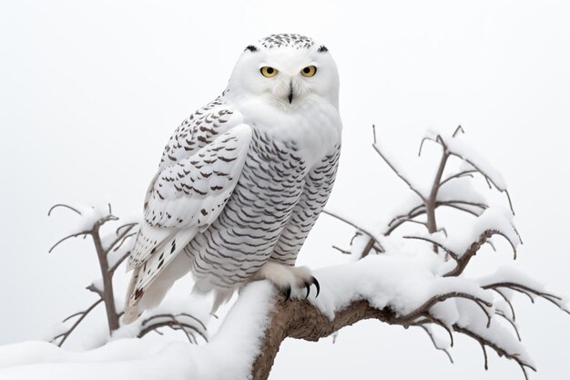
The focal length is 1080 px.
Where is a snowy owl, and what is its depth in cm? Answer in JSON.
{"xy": [244, 179], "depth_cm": 168.2}
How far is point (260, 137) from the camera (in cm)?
166.2
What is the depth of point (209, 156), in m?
1.68
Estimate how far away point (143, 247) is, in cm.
179.6
